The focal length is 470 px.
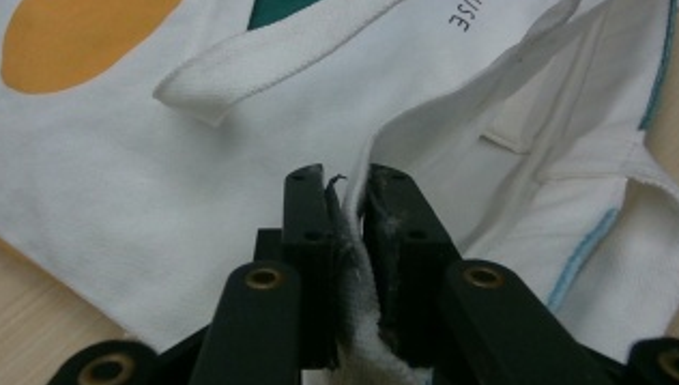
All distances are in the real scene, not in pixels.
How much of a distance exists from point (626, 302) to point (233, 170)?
0.144 meters

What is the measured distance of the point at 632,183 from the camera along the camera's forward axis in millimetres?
184

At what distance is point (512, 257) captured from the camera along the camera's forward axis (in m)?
0.169

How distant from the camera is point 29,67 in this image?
216 millimetres

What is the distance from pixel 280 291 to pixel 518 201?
136mm

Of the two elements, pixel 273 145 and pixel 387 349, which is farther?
pixel 273 145

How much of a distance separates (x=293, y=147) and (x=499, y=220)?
85mm

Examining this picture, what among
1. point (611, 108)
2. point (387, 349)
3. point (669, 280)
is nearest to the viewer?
point (387, 349)

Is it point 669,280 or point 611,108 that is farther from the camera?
point 611,108

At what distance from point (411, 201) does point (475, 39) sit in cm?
13.8

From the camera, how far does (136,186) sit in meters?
0.188

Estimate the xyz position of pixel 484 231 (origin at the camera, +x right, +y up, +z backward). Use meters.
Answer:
(0.053, -0.014, -0.177)

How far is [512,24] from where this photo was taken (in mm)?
209

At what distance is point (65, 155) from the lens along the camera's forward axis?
0.194m

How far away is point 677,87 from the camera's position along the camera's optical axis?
21.0 centimetres

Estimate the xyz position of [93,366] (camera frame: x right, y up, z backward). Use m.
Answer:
(-0.033, -0.023, -0.061)

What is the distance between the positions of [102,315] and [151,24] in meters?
0.141

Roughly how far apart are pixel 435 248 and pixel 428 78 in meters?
0.135

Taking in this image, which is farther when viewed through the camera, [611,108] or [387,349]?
[611,108]

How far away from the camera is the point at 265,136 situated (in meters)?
0.193

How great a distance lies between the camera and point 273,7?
23.5 cm

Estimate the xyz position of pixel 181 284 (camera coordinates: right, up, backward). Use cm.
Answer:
(-5.9, -3.4, -17.1)

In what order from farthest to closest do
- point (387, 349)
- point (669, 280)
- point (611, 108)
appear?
point (611, 108) > point (669, 280) > point (387, 349)
